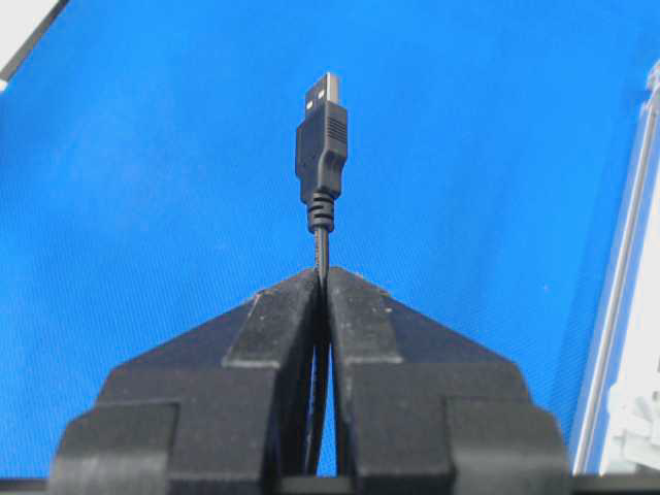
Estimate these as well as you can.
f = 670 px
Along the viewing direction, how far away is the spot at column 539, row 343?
The camera depth at the spot at column 539, row 343 is 24.5 centimeters.
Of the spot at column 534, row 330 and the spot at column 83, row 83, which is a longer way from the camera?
Comparing the spot at column 534, row 330 with the spot at column 83, row 83, the object at greater depth is the spot at column 83, row 83.
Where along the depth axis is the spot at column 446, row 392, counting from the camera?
From where the picture was taken, the spot at column 446, row 392 is about 8.4 centimeters away.
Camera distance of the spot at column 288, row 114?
The camera is separated from the spot at column 288, row 114 by 28.2 centimeters.
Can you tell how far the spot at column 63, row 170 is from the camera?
From where the picture was taken, the spot at column 63, row 170 is about 26.6 centimeters away.
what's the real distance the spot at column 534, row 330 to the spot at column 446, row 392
Going straight from the spot at column 534, row 330 to the spot at column 446, row 392 covers 17.5 centimeters.
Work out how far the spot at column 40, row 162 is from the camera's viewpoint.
In camera coordinates, the spot at column 40, row 162 has a depth of 26.7 centimeters.
